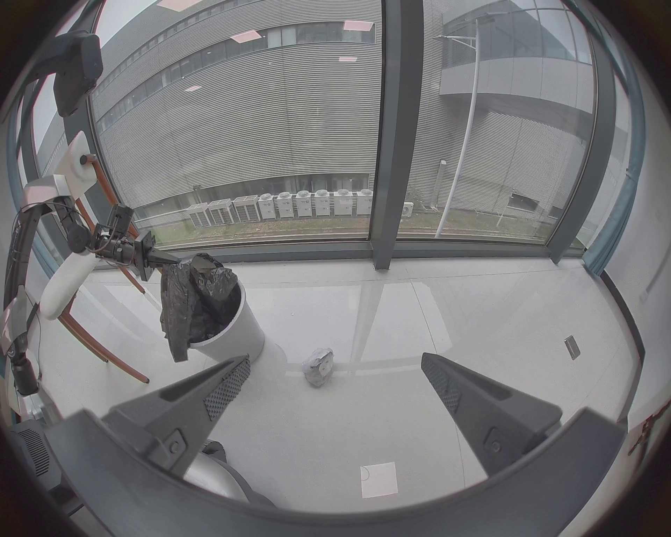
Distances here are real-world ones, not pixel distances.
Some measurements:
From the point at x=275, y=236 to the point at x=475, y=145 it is 1049 mm.
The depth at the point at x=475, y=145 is 569 mm.
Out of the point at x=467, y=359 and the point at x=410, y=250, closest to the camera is the point at x=467, y=359.
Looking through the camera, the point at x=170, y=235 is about 848 mm away.
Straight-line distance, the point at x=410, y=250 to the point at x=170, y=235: 1371 mm.
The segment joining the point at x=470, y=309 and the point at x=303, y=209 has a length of 857 mm.
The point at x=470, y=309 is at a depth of 646 mm.
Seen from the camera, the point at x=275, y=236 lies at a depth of 910 mm.
